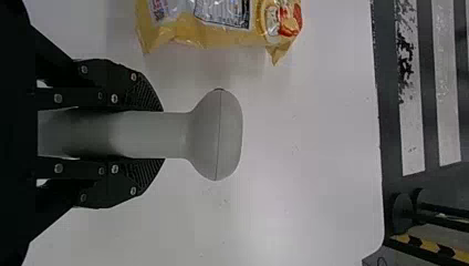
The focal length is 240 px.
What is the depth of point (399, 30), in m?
2.076
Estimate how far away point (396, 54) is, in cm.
203.6
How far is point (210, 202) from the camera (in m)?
0.315
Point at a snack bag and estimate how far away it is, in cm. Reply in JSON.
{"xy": [200, 23], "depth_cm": 24.8}
